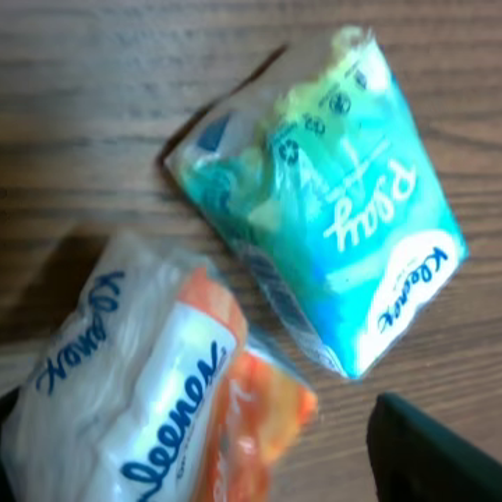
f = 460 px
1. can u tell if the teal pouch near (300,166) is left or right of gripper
Right.
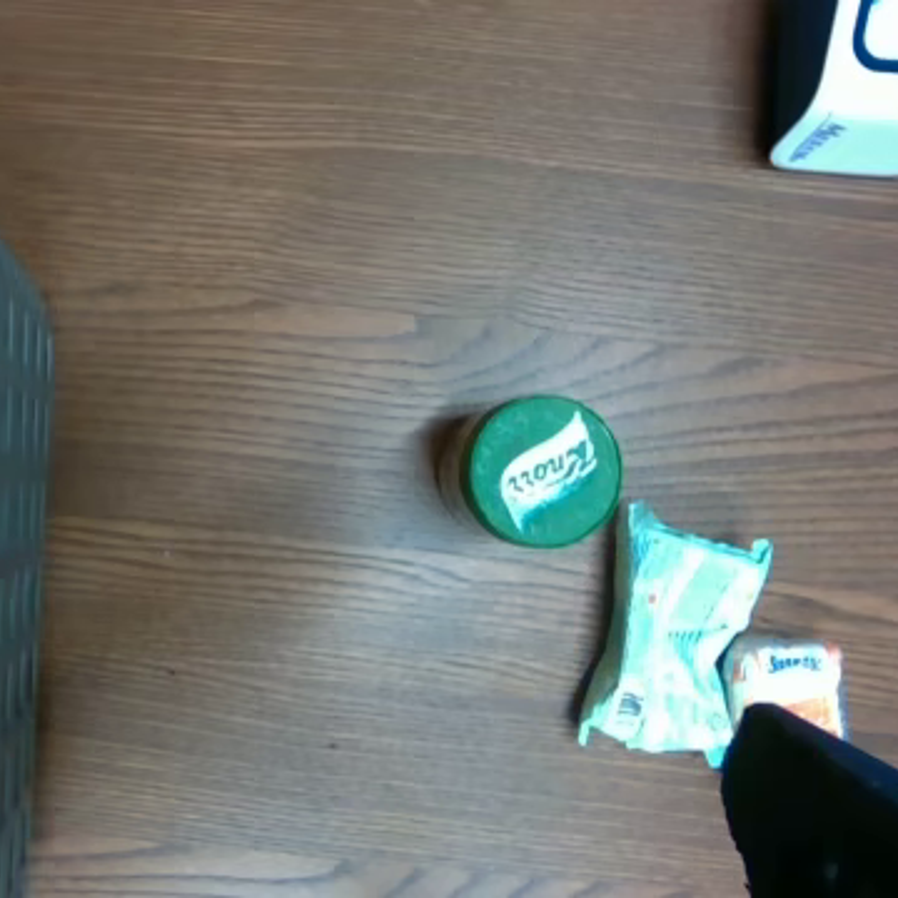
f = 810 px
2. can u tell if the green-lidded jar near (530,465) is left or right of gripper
Right.
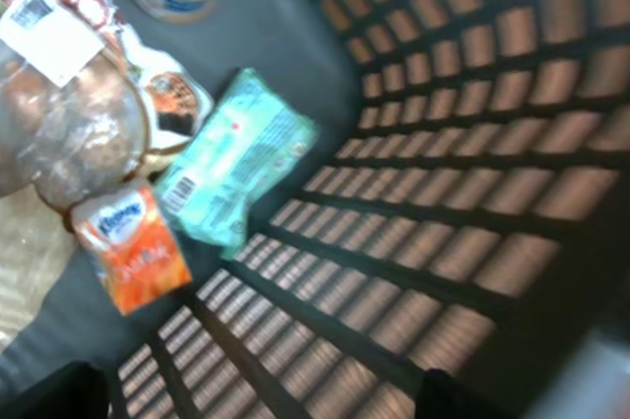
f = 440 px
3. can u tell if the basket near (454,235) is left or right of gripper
Right.
